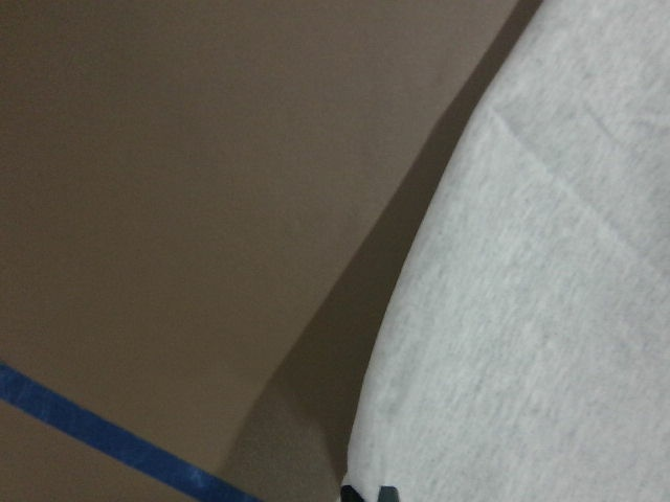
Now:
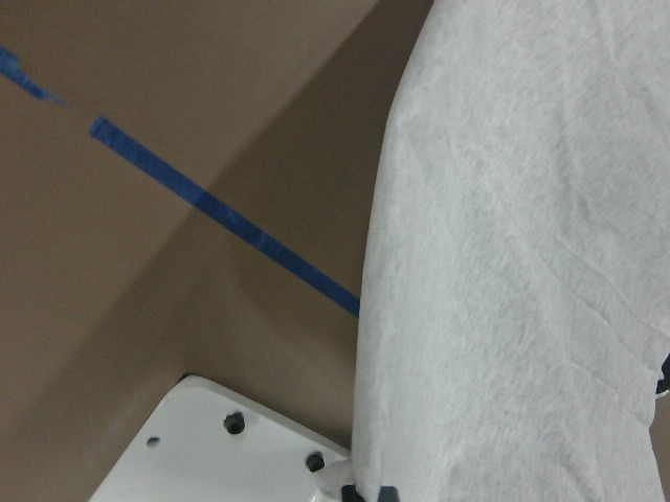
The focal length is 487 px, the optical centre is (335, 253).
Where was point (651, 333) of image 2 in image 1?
out of view
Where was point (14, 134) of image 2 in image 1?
out of view
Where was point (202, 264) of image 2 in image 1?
out of view
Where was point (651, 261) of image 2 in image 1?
out of view
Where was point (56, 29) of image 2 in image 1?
out of view
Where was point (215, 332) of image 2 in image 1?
out of view
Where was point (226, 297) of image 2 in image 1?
out of view
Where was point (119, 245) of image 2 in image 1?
out of view
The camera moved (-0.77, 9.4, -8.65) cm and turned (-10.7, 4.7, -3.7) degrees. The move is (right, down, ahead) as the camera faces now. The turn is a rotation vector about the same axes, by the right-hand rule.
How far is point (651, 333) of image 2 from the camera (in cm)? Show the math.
Same point in image 1: out of view, so can't triangulate
Estimated depth ≈ 31.7 cm
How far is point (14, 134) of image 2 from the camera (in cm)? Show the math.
Same point in image 1: out of view, so can't triangulate
Estimated depth ≈ 23.8 cm
